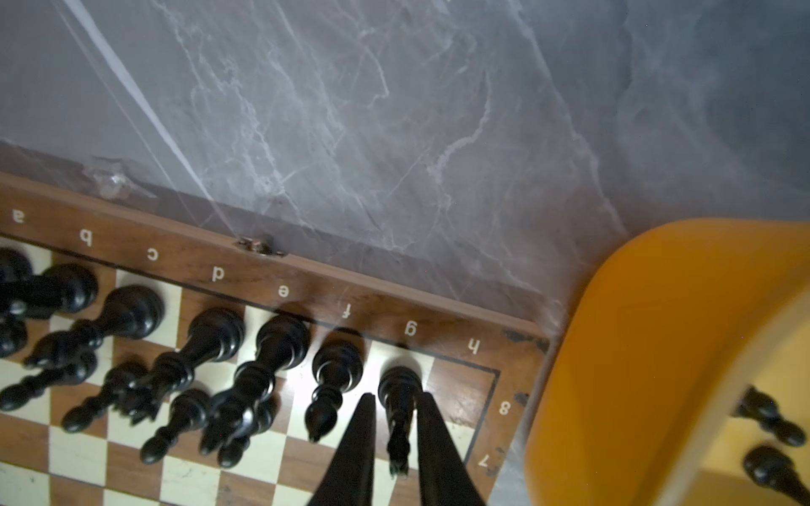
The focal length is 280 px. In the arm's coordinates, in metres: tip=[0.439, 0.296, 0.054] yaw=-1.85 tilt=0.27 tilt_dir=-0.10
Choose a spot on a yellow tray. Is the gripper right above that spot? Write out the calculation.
Yellow tray: pixel (635, 350)
Going straight down, the gripper lands at: (392, 394)
Error right in the picture ≈ 0.069 m
Error up in the picture ≈ 0.026 m
Picture right, in the arm's axes = (cos(yaw), sin(yaw)) = (cos(-1.85), sin(-1.85)) = (-0.276, -0.961)
Picture up, in the arm's axes = (-sin(yaw), cos(yaw)) = (0.961, -0.276)
Move = error right × picture right + error up × picture up = 0.069 × (-0.276, -0.961) + 0.026 × (0.961, -0.276) = (0.006, -0.073) m
Goal = tip + move = (0.439, 0.296) + (0.006, -0.073) = (0.445, 0.223) m
Distance to move = √(0.006² + (-0.073)²) = 0.073 m
Lined up (within 0.02 m)? 0.073 ≥ 0.02, so no
